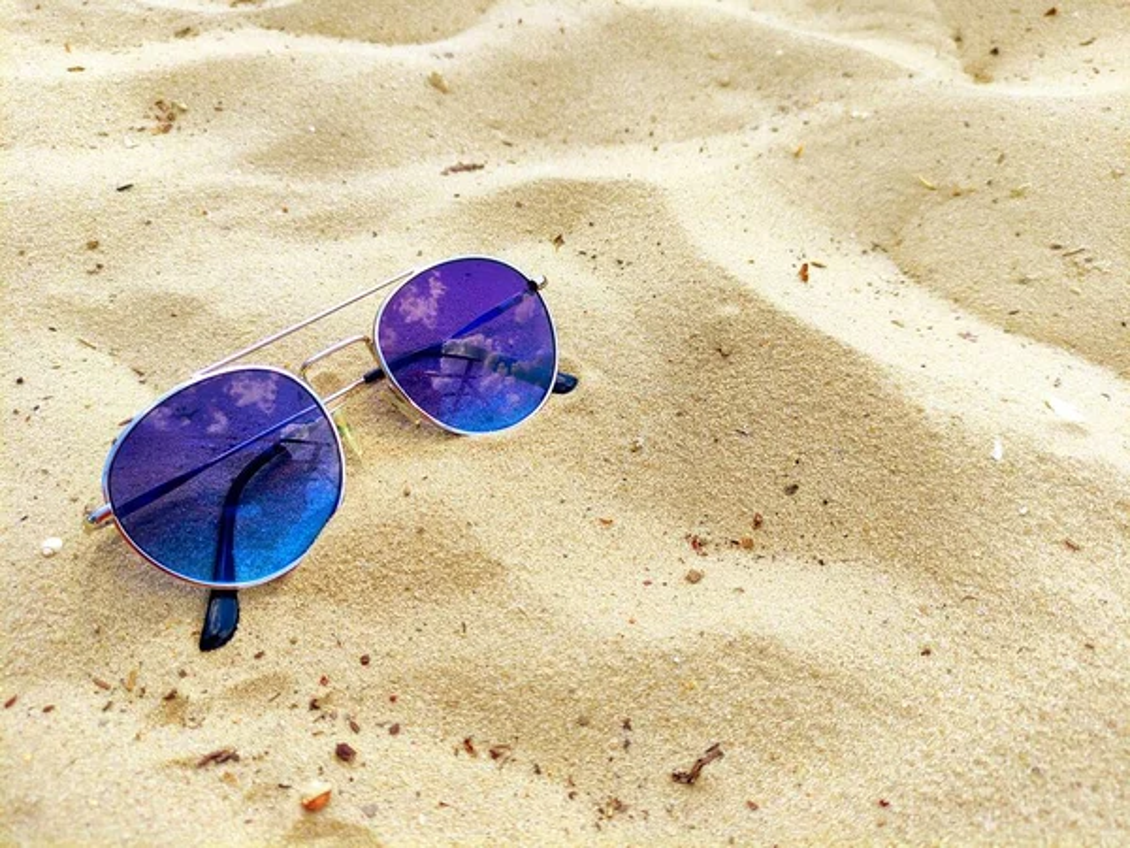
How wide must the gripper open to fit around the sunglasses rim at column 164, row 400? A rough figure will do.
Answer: My estimate is 6 cm.
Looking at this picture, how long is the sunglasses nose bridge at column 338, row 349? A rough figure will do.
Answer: It's 2 cm long.
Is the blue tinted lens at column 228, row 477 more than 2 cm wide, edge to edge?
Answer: Yep.
